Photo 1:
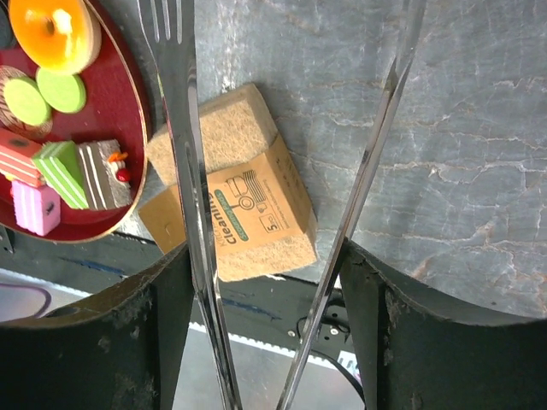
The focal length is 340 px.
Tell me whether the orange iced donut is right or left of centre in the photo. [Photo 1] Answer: left
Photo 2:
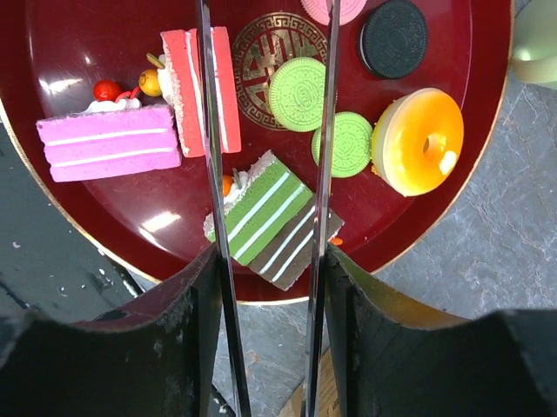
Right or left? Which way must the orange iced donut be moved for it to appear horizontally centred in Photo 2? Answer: left
